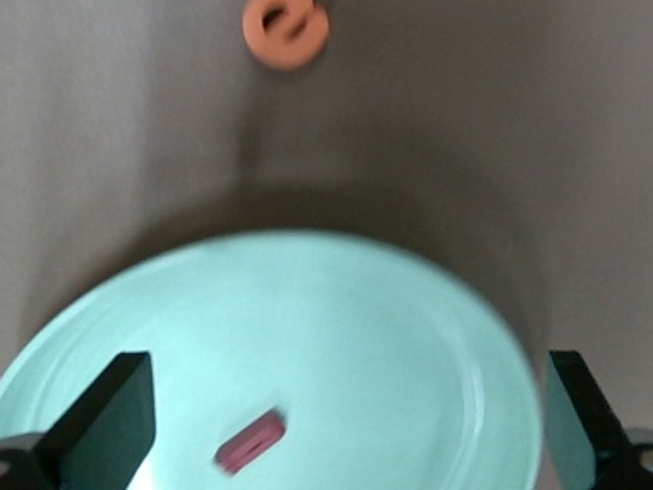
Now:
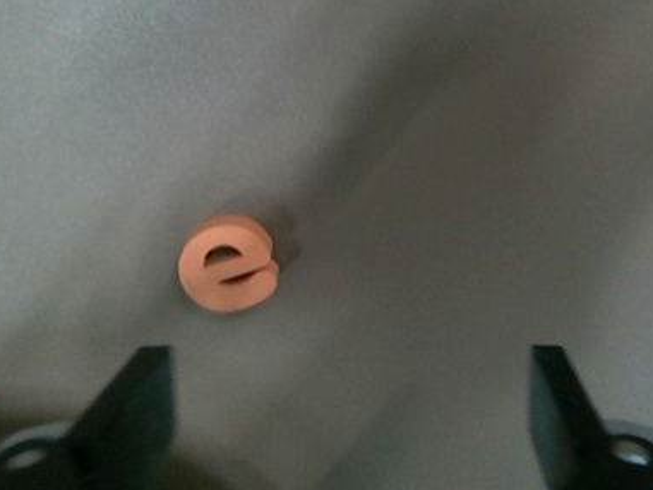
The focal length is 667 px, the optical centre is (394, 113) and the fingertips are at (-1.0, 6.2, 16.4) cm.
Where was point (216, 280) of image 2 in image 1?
[281, 38]
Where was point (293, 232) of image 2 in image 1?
out of view
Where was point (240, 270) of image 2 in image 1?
[294, 22]
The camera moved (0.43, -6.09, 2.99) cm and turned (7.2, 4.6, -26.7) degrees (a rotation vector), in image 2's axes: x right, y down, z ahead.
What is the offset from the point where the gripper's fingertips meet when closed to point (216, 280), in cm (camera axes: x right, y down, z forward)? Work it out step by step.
In image 1: (281, 38)
Lens distortion: small
Without the rotation = (281, 38) rotated by (-7.2, -4.6, 26.7) degrees = (256, 64)
Shift in y = 64 - 280 = -216 px
Pixels from centre = 64 - 113 = -49 px
Depth = (focal length * move down - pixels from centre * move ahead) / shift = (667 * (-6.09) - (-49) * 2.99) / (-216) = (-4062.03 - (-146.51)) / (-216) = -3915.52 / (-216) = 18.1 cm
Right of the camera = (x - centre x) * depth / focal length = (216 - 394) * 18.1 / 667 = -4.8 cm
Down from the camera = (y - centre y) * depth / focal length = (280 - 113) * 18.1 / 667 = 4.5 cm
From the fingertips = (right, down, depth) - fingertips = (-4.8, 4.5, 18.1) - (-1.0, 6.2, 16.4) = (-3.8, -1.7, 1.7) cm
Would the fingertips close on that exact spot? no
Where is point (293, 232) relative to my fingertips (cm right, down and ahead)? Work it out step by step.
In image 1: out of view, so can't triangulate
Depth ≈ 18.7 cm
Right of the camera = (x - centre x) * depth / focal length = (293 - 394) * 18.7 / 667 = -2.8 cm
Down from the camera = (y - centre y) * depth / focal length = (232 - 113) * 18.7 / 667 = 3.3 cm
From the fingertips = (right, down, depth) - fingertips = (-2.8, 3.3, 18.7) - (-1.0, 6.2, 16.4) = (-1.8, -2.9, 2.3) cm
Would the fingertips close on that exact spot? no
